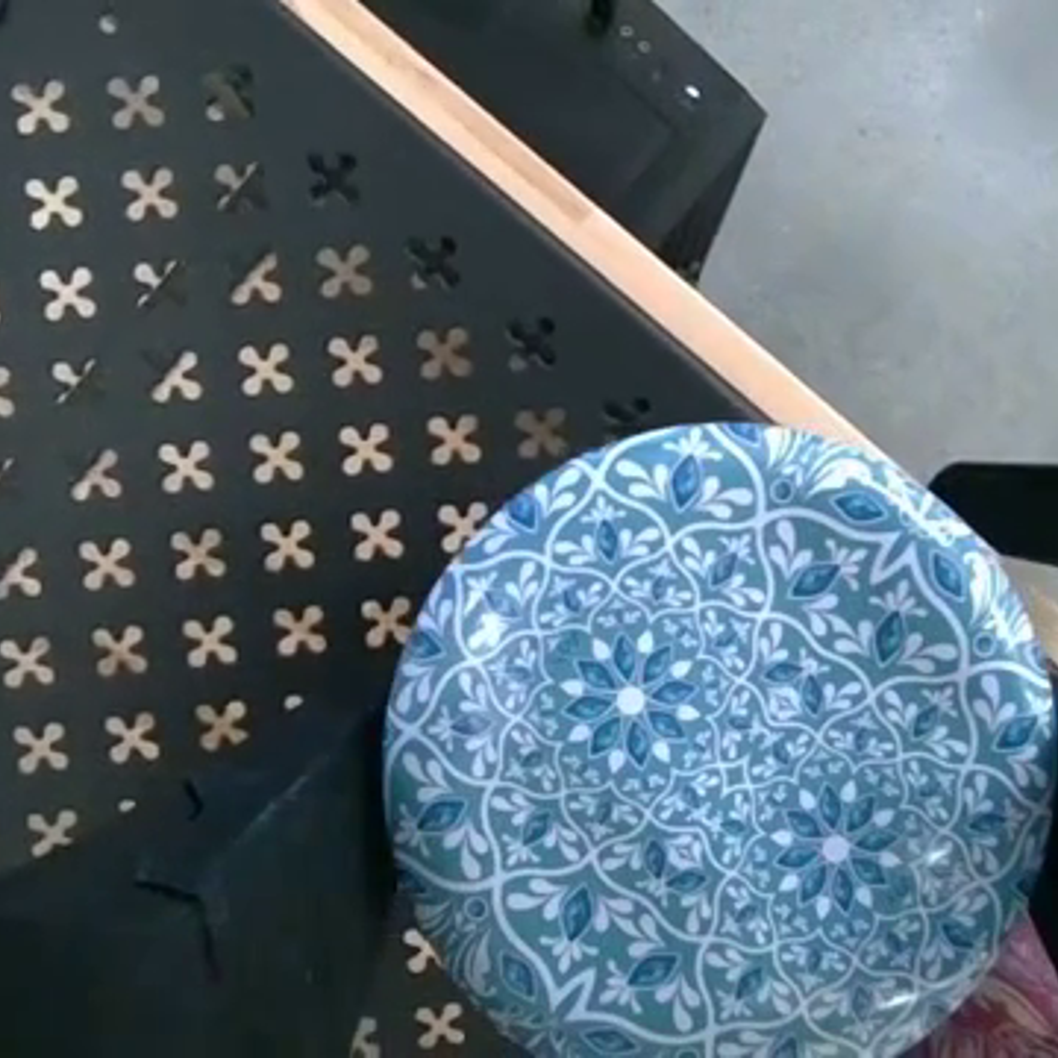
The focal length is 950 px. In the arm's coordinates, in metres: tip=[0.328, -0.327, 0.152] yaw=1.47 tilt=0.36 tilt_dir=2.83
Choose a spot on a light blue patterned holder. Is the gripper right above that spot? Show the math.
Light blue patterned holder: pixel (727, 733)
Where the gripper would land: (713, 695)
Offset right in the image ≈ -0.003 m
Offset up in the image ≈ 0.002 m
Image right, in the arm's axes = (cos(yaw), sin(yaw)) = (cos(1.47), sin(1.47)) = (0.101, 0.995)
Image up, in the arm's axes = (-sin(yaw), cos(yaw)) = (-0.995, 0.101)
Move = offset right × image right + offset up × image up = -0.003 × (0.101, 0.995) + 0.002 × (-0.995, 0.101) = (-0.002, -0.003) m
New position = tip + move = (0.328, -0.327) + (-0.002, -0.003) = (0.326, -0.330) m
Length of the move = √((-0.002)² + (-0.003)²) = 0.004 m
Lined up (within 0.02 m)? 0.004 < 0.02, so yes
